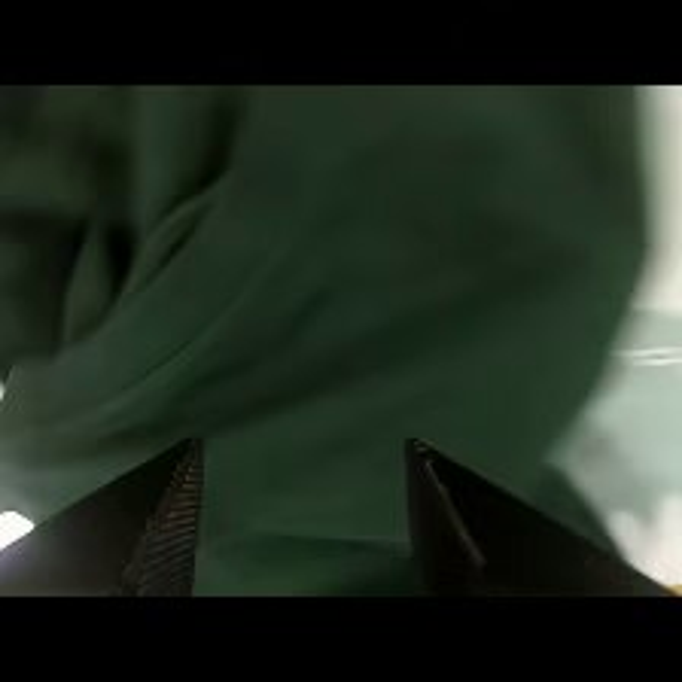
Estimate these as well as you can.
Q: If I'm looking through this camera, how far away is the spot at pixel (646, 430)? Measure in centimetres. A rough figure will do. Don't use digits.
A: thirty centimetres
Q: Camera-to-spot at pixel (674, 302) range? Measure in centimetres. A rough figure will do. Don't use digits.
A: twenty-nine centimetres
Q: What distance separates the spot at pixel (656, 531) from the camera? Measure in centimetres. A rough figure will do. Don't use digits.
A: thirty-one centimetres
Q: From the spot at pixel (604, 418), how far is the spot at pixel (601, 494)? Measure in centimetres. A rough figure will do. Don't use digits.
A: three centimetres
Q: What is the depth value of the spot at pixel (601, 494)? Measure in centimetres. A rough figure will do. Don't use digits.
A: thirty-one centimetres
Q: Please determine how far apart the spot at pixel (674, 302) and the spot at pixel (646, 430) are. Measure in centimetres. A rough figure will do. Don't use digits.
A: five centimetres
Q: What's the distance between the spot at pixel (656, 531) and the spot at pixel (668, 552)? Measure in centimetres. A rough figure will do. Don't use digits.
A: one centimetre
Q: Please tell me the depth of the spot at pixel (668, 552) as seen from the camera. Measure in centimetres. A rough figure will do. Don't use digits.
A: thirty-one centimetres
